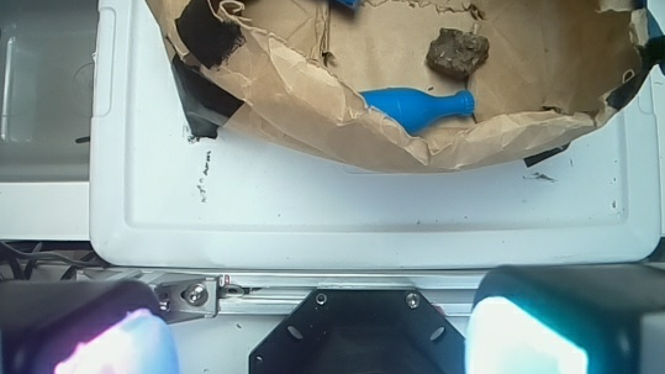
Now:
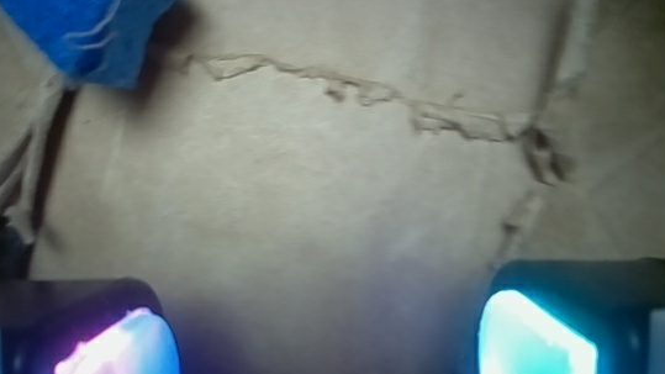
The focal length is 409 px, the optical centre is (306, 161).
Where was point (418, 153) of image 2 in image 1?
[440, 18]
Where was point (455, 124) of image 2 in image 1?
[449, 8]
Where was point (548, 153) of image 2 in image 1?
[477, 11]
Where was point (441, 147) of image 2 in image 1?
[446, 15]
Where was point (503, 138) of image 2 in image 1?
[464, 10]
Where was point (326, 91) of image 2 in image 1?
[409, 5]
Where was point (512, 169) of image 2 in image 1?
[468, 18]
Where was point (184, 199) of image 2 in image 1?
[373, 43]
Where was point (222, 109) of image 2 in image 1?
[378, 14]
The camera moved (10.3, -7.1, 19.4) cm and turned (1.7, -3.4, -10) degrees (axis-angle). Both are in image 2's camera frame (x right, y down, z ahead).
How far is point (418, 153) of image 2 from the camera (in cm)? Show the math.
Same point in image 1: (440, 18)
Lens distortion: small
Corrected for the turn = (440, 18) rotated by (-1.7, 3.4, 10) degrees = (488, 56)
Shift in y = 56 - 153 = -97 px
Pixels from centre = 56 - 161 = -105 px
Depth = (focal length · move down - pixels from centre · move ahead) / shift = (409 · (-7.1) - (-105) · 19.4) / (-97) = (-2903.9 - (-2037)) / (-97) = -866.9 / (-97) = 8.9 cm
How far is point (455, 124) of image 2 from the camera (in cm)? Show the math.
Same point in image 1: (449, 8)
Lens distortion: small
Corrected for the turn = (449, 8) rotated by (-1.7, 3.4, 10) degrees = (499, 48)
Shift in y = 48 - 124 = -76 px
Pixels from centre = 48 - 161 = -113 px
Depth = (focal length · move down - pixels from centre · move ahead) / shift = (409 · (-7.1) - (-113) · 19.4) / (-76) = (-2903.9 - (-2192.2)) / (-76) = -711.7 / (-76) = 9.4 cm
